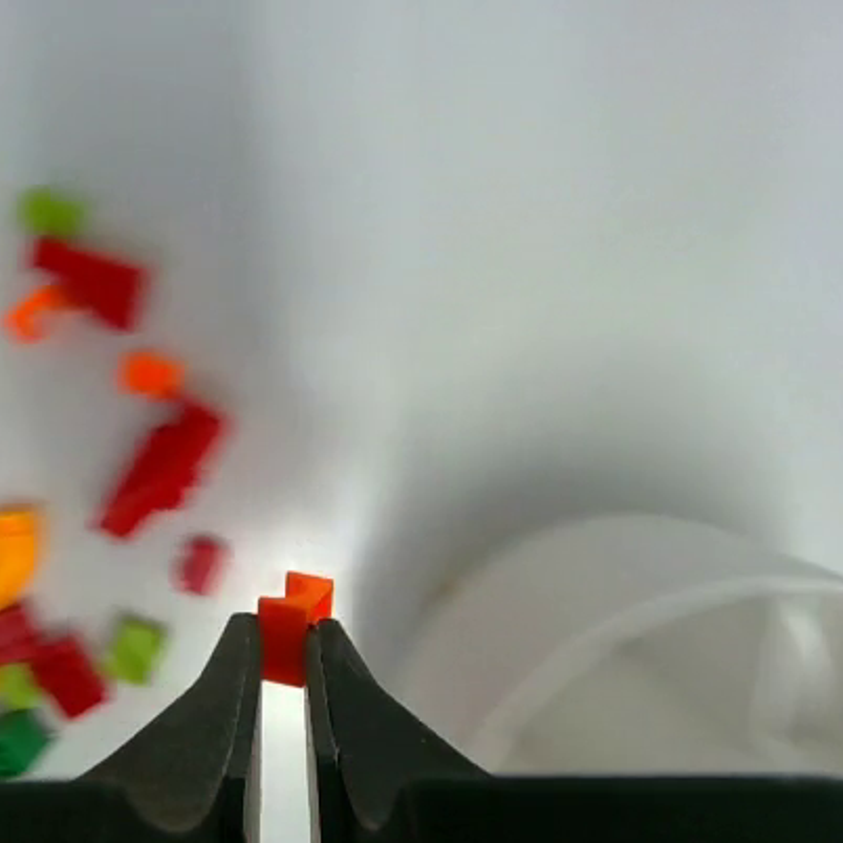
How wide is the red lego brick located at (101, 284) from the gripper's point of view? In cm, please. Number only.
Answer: 1.6
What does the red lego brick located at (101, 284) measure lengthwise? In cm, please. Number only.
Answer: 3.2
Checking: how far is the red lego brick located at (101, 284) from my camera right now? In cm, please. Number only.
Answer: 22.6
